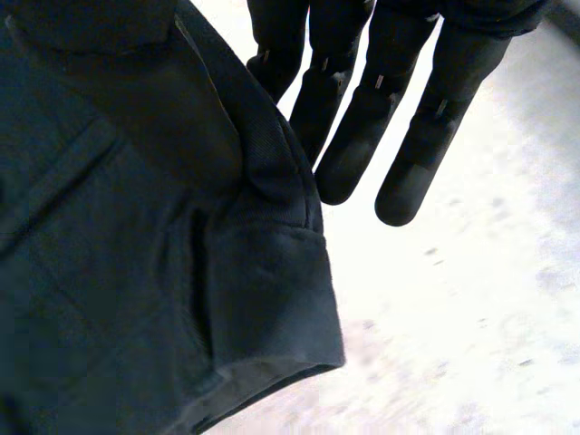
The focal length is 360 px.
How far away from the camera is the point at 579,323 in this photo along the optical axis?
2.244 ft

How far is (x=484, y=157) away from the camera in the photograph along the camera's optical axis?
2.594ft

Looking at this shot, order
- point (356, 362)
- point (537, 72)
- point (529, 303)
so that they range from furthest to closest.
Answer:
point (537, 72)
point (529, 303)
point (356, 362)

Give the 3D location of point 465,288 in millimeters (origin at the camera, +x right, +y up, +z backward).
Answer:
(324, -134, -644)

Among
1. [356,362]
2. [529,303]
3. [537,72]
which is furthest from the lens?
[537,72]

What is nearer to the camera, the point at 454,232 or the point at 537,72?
the point at 454,232

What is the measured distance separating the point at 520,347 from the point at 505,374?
64mm

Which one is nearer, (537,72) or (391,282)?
(391,282)

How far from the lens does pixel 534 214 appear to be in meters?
0.77

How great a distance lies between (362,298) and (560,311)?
1.378ft

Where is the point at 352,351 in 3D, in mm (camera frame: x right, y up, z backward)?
(101, -210, -546)

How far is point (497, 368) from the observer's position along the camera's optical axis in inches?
23.65

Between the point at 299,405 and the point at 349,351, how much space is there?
10.9 centimetres

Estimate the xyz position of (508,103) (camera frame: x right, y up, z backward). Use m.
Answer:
(0.559, 0.279, -0.891)

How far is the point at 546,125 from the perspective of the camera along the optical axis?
899 millimetres

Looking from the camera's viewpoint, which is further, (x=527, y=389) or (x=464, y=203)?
(x=464, y=203)

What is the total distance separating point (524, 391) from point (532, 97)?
2.401 ft

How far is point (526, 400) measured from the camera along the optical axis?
0.59 m

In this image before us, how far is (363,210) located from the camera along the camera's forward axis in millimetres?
647

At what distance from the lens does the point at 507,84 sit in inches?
36.20

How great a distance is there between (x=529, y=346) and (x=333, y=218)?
0.42m

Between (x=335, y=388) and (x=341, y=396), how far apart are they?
13mm

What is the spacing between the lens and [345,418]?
1.661ft
